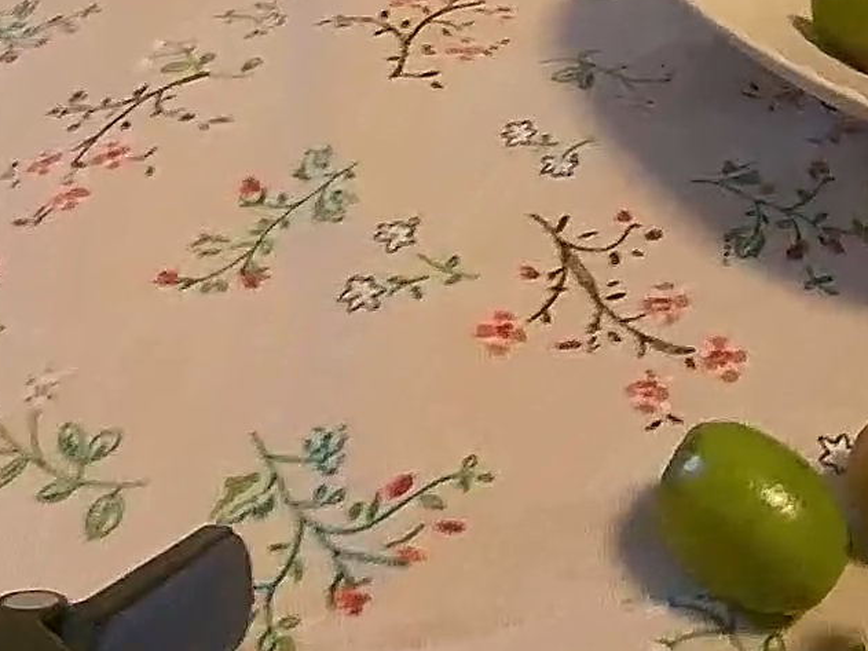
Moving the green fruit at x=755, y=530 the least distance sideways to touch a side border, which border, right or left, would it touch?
right
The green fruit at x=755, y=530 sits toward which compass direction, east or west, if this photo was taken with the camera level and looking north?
east
